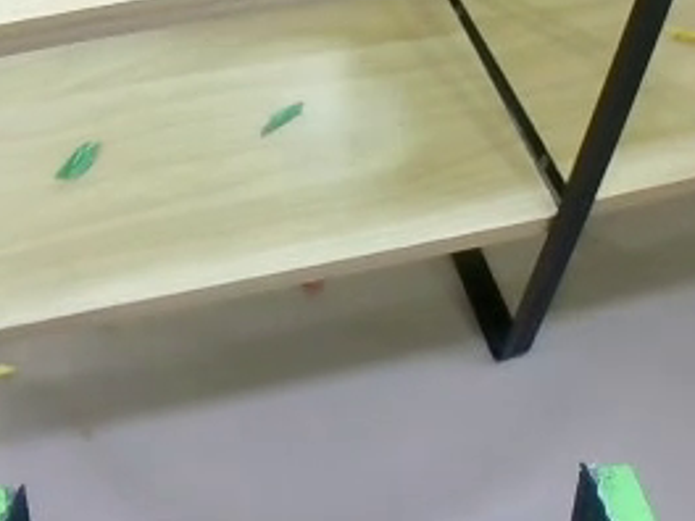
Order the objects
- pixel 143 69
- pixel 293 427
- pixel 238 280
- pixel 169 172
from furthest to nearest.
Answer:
pixel 293 427 > pixel 143 69 > pixel 169 172 > pixel 238 280

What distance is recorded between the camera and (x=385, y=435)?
0.587 meters

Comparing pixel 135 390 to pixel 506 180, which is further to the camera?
pixel 135 390

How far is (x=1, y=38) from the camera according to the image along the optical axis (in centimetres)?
29.3

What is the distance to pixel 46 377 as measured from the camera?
59.1 centimetres

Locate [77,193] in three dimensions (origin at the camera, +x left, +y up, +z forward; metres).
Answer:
(0.138, 0.034, 0.477)

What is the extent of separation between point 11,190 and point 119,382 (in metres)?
0.168

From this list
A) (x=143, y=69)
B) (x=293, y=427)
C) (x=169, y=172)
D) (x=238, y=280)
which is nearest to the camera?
(x=238, y=280)

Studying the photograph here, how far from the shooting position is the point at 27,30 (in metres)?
0.294

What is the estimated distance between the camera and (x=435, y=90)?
1.741ft

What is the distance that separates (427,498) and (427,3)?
302mm

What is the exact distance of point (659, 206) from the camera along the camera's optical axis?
70.2cm

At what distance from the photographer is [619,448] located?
0.591 meters

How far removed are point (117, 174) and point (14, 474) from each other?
208mm

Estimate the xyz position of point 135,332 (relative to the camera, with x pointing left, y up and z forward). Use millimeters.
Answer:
(138, -48, 614)

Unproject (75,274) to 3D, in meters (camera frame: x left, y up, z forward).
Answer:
(0.131, -0.007, 0.449)

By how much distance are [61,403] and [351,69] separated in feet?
0.902

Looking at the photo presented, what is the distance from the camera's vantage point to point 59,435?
57.0 centimetres

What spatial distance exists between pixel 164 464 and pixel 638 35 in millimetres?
370

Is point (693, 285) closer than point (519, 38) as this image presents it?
No

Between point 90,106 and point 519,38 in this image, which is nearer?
point 90,106

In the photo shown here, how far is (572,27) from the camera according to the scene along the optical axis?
1.867ft

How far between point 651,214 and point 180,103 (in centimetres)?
37.3
